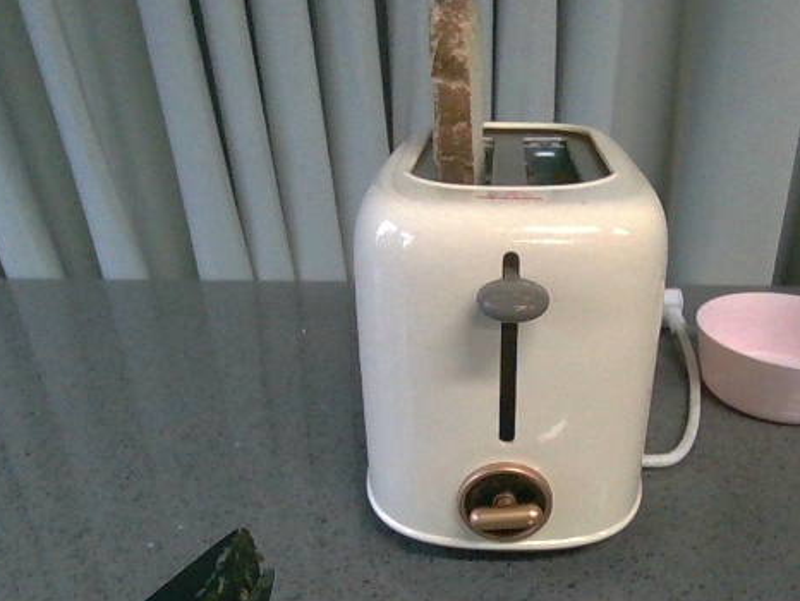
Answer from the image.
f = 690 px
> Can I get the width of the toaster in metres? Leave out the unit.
0.117
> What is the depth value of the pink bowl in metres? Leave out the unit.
0.488
